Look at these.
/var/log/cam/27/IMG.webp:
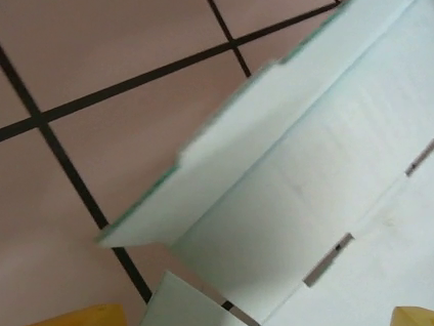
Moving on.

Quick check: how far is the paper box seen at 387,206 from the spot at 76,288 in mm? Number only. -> 107
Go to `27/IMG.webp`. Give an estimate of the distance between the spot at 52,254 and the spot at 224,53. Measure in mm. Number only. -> 119
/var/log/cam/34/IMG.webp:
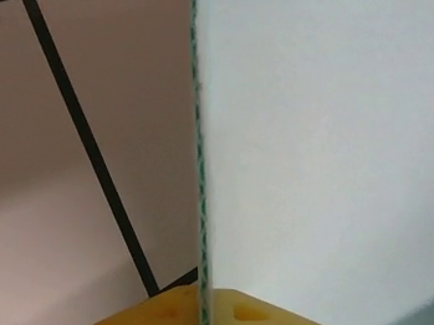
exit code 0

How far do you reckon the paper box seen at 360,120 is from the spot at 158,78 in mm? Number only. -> 64
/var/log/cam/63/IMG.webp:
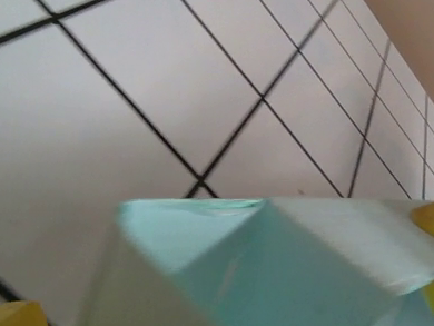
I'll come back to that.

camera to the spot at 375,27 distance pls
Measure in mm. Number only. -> 585
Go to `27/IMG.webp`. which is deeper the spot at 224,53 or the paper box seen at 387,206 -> spot at 224,53
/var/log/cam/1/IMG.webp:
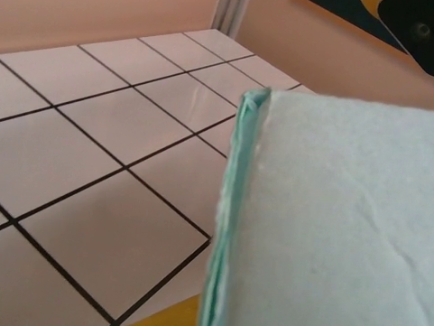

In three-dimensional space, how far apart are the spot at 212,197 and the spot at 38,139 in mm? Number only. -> 157
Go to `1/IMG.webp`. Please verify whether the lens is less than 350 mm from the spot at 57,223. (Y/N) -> Y
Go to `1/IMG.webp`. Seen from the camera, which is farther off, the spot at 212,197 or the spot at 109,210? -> spot at 212,197
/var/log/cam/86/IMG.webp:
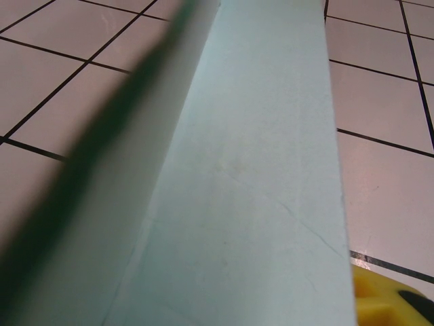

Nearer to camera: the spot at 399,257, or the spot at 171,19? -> spot at 399,257
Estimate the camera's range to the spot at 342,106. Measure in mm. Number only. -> 230
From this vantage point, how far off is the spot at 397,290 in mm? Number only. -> 62
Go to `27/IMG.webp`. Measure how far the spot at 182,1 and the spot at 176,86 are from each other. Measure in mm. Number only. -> 43
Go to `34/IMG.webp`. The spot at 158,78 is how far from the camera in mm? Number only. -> 156
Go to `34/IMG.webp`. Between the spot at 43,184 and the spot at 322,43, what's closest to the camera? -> spot at 322,43
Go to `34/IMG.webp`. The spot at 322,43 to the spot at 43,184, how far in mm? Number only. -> 83
